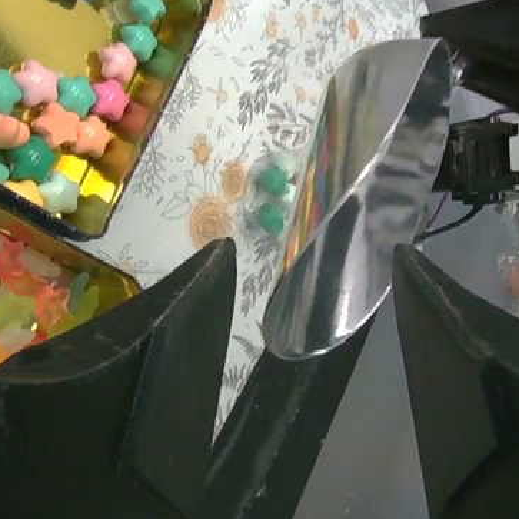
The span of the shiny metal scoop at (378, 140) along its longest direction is 9.9 centimetres.
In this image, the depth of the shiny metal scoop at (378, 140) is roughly 15.5 centimetres.
